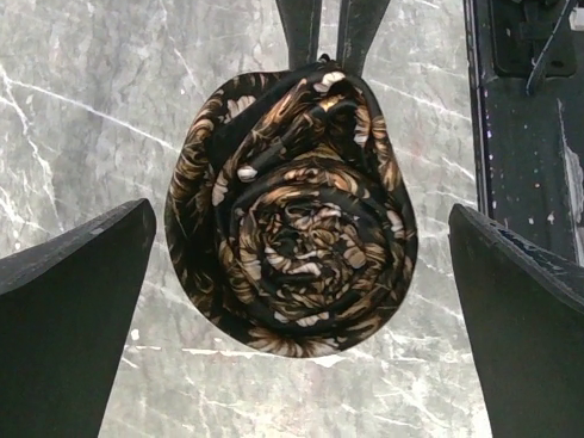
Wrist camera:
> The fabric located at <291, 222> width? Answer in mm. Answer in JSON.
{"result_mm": 63}
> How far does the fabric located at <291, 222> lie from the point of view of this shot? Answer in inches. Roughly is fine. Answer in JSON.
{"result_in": 6}
